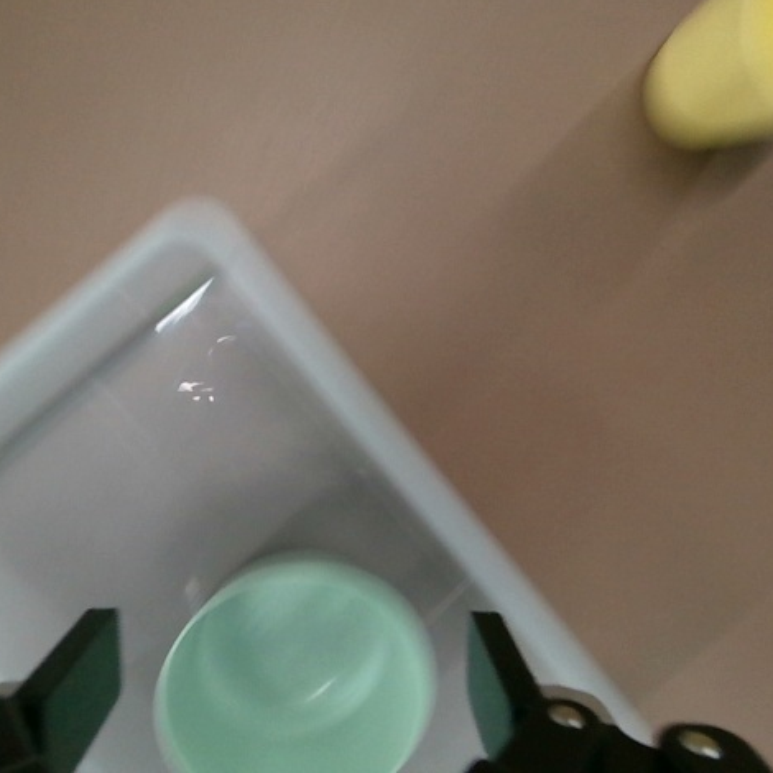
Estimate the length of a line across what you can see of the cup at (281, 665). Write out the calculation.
Physical span ≈ 12.1 cm
Endpoints: (163, 665), (433, 665)
Span in pixels = 433 − 163 = 270 px
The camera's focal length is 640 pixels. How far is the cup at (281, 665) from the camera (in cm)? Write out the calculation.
Depth = focal length × physical span / span in pixels = 640 × 12.1 / 270 = 28.7 cm
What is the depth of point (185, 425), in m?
0.305
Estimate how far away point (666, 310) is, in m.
0.323
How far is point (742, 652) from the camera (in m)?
0.353
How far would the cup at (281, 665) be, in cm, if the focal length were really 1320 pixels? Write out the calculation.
Depth = focal length × physical span / span in pixels = 1320 × 12.1 / 270 = 59.2 cm
